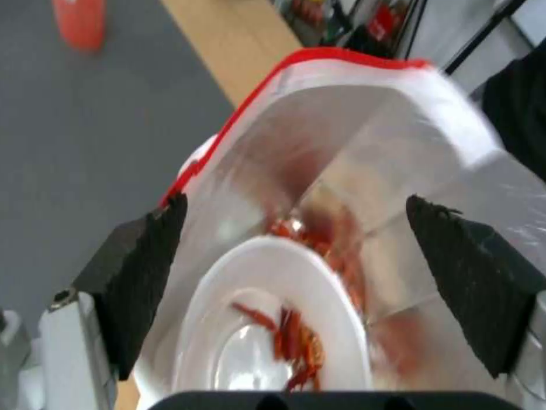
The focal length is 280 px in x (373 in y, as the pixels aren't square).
* **the point at column 56, row 180 z distance from camera:** 351 mm
* **farther-by the point at column 377, row 24 vs the point at column 233, row 52:** 1715 mm
* **the point at column 332, row 37 z distance from camera:** 1112 mm
* **camera proximity the point at column 131, row 310 vs the point at column 30, row 321:** the point at column 131, row 310
* **the point at column 148, row 47 range from camera:** 476 mm
